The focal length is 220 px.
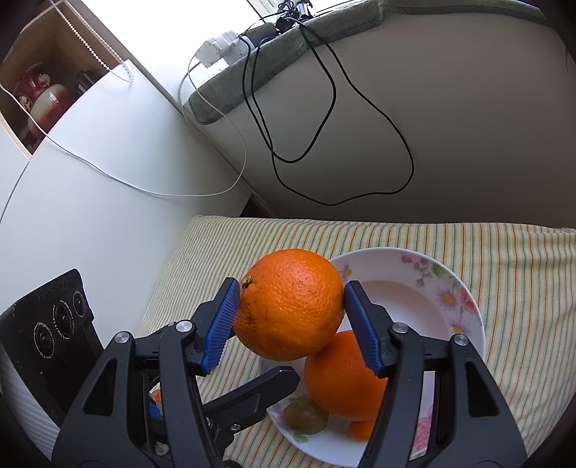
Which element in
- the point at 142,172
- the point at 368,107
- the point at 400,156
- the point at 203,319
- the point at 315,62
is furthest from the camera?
the point at 142,172

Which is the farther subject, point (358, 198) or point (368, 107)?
point (358, 198)

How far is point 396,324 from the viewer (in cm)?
7.6

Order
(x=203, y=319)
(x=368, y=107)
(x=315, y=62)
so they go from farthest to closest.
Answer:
(x=368, y=107) > (x=315, y=62) > (x=203, y=319)

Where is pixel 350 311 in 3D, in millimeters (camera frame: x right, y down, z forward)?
(31, 43, 104)

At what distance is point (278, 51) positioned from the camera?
9.63 inches

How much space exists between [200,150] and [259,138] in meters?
0.170

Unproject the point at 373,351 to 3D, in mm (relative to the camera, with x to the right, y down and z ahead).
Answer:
(31, 46, 69)

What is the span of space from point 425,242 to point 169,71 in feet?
1.963

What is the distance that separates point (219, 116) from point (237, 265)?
30.3 centimetres

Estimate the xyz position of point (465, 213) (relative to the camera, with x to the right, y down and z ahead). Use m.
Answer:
(0.374, -0.030, 0.362)

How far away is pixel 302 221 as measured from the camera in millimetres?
290

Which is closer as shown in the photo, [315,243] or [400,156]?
[315,243]

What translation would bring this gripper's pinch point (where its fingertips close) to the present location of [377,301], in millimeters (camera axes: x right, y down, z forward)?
(73, 25, 38)

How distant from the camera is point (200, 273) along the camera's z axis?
33.5 cm

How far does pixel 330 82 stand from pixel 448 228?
0.248 meters

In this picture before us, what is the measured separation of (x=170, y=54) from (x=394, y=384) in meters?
0.653

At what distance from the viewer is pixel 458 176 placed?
305 mm

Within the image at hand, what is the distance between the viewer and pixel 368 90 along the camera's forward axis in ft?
0.842

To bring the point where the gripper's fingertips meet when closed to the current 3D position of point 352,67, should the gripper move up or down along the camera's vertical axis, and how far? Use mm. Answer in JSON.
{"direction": "up", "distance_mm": 254}

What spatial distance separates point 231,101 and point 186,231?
0.931 feet

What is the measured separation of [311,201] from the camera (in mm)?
553

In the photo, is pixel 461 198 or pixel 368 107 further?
pixel 461 198

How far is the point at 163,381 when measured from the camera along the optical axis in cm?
4.6

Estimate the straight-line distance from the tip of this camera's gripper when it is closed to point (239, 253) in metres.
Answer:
0.195

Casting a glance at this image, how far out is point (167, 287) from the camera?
371 mm

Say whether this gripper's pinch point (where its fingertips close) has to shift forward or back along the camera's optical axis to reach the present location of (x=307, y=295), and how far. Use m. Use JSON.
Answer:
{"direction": "back", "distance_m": 0.021}
